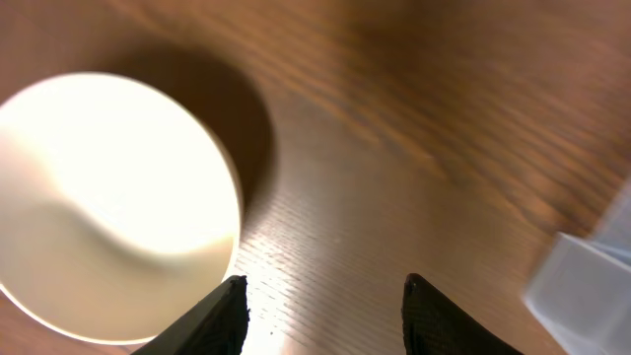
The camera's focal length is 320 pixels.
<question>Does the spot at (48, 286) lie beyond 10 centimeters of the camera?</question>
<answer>yes</answer>
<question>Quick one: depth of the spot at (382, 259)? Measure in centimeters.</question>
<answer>26.3</answer>
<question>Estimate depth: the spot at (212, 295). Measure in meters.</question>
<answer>0.079</answer>
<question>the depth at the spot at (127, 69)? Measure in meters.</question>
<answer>0.246</answer>
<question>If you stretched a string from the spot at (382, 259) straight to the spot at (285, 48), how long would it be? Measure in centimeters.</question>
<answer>18.3</answer>
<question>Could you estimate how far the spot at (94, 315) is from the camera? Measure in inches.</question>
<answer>8.5</answer>
